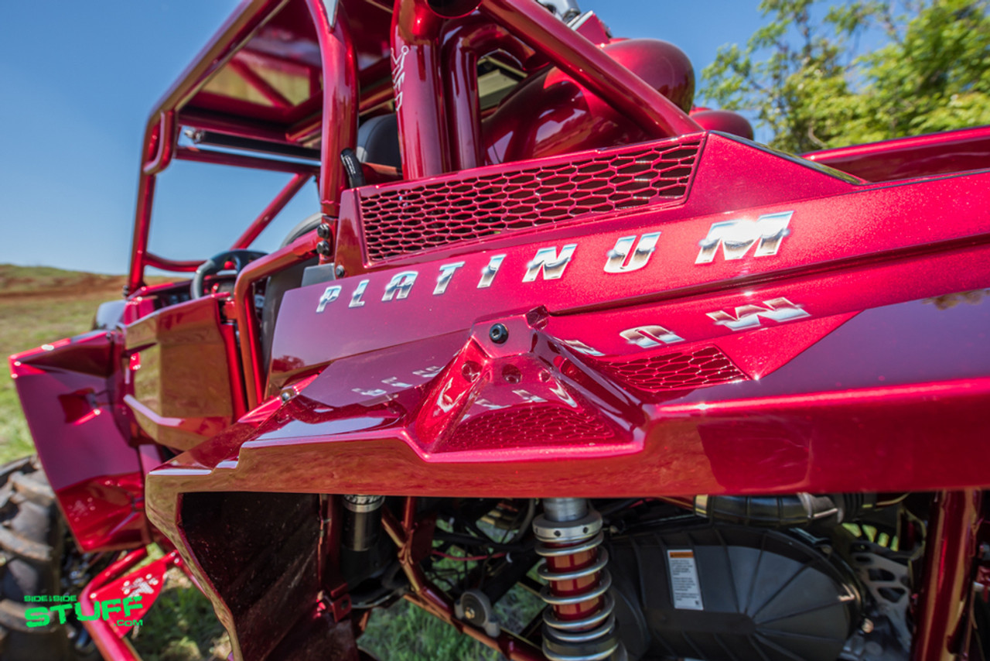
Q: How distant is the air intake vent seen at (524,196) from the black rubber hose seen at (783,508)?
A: They're about 56.6 centimetres apart.
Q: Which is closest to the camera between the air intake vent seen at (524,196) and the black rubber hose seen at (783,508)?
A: I'd say the air intake vent.
